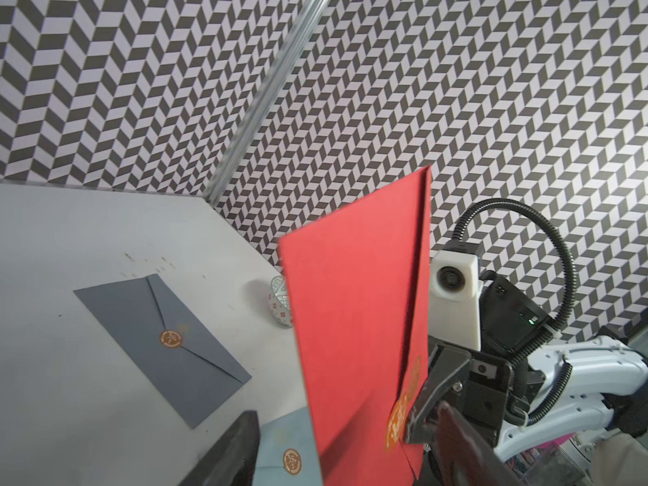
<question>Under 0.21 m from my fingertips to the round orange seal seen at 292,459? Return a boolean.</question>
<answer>false</answer>
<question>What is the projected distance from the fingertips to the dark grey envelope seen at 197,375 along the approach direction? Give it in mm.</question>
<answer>199 mm</answer>
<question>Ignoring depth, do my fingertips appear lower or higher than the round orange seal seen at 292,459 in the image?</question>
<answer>higher</answer>
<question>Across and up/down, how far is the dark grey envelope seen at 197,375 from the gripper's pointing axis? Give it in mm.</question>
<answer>left by 186 mm; down by 208 mm</answer>
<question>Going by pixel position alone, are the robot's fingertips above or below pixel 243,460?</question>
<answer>above</answer>
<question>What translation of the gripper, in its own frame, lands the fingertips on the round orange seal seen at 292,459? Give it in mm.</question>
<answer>left by 59 mm; down by 301 mm; forward by 151 mm</answer>
